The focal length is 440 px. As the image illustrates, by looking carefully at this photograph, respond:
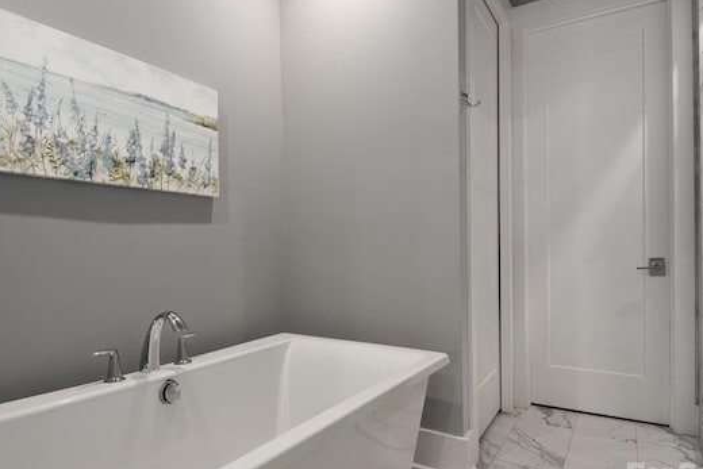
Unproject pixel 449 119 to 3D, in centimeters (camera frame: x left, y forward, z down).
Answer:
(-43, 199, -51)

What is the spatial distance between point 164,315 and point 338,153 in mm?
1199

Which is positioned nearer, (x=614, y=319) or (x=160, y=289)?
(x=160, y=289)

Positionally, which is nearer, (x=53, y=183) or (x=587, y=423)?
(x=53, y=183)

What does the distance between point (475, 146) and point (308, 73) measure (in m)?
0.96

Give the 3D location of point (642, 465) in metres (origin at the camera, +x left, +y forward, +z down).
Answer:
(-1.33, 2.03, 1.06)

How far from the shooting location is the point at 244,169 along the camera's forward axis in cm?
221

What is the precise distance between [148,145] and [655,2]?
2.76 meters

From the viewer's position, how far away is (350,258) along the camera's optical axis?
222cm

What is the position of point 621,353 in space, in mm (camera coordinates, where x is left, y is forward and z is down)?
(-1561, 2588, 694)

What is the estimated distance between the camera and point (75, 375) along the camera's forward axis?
1466mm

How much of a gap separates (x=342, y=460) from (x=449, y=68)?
1640 millimetres

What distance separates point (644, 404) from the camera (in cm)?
252

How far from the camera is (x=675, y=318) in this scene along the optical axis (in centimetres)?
240

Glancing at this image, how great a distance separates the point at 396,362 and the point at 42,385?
4.06ft

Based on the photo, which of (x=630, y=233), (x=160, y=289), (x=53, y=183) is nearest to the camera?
(x=53, y=183)

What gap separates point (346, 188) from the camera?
224 centimetres

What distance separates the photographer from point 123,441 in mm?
1305

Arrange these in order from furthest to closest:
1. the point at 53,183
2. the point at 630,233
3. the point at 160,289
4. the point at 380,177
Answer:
the point at 630,233 → the point at 380,177 → the point at 160,289 → the point at 53,183

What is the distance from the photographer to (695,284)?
2.35 metres

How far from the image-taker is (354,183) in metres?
2.22

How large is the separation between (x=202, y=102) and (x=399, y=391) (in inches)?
57.9

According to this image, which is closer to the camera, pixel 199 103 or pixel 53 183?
pixel 53 183
